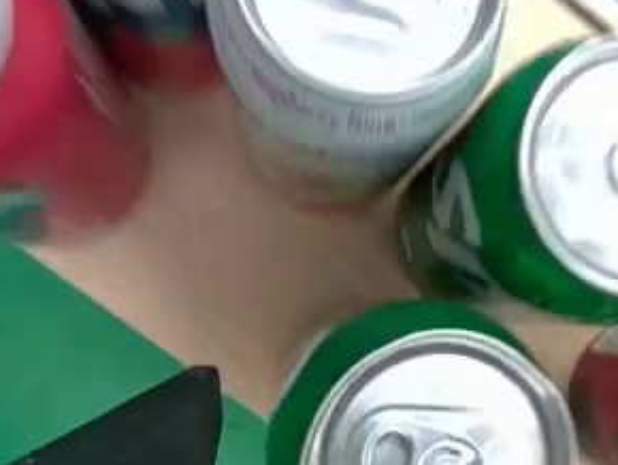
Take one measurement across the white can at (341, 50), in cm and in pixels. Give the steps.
Real span ≈ 5.7 cm
Endpoints: (216, 50), (497, 50)
Span in the image = 497 - 216 = 281 px
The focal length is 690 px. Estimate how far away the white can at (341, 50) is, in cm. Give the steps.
Depth = focal length × real span / span in the image = 690 × 5.7 / 281 = 14.0 cm
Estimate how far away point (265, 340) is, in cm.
24.7
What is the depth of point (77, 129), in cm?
15.1
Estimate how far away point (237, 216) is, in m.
0.246
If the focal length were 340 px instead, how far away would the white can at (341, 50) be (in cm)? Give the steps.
Depth = focal length × real span / span in the image = 340 × 5.7 / 281 = 6.9 cm
